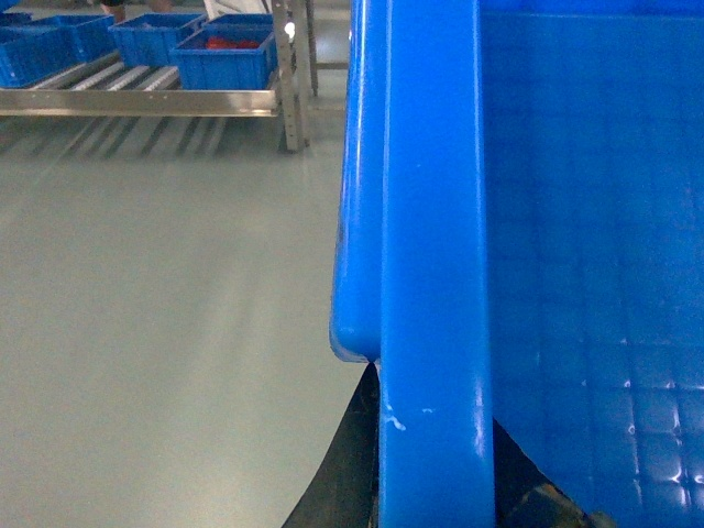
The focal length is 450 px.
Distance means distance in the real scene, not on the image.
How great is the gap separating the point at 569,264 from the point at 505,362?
0.07m

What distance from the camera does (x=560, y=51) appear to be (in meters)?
0.25

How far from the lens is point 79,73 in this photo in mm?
1948

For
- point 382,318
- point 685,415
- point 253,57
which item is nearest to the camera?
point 382,318

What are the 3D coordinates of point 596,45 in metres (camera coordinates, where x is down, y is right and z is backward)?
(-0.132, 0.135, -0.253)

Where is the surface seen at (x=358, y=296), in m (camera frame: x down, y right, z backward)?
(0.004, -0.001, -0.069)

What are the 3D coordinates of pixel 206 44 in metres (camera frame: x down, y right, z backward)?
(-0.983, -0.666, -1.882)

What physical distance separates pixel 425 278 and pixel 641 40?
11.01 inches

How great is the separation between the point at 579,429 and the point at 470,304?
0.602ft

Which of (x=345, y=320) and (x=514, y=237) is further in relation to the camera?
(x=514, y=237)

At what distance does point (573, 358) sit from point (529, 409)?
37 millimetres

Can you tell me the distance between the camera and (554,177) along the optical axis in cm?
24.0

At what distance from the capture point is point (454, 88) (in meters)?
0.07

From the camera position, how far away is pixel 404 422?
6.0 centimetres

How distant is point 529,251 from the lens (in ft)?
0.74

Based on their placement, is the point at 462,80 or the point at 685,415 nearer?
the point at 462,80

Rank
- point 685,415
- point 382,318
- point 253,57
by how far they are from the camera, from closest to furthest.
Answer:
1. point 382,318
2. point 685,415
3. point 253,57

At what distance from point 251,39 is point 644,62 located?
6.565ft

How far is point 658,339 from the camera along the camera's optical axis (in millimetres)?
212

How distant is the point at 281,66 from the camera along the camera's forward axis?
169.7cm

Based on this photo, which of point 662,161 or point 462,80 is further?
point 662,161

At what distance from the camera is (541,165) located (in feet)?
0.79

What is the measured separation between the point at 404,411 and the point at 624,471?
19.7cm
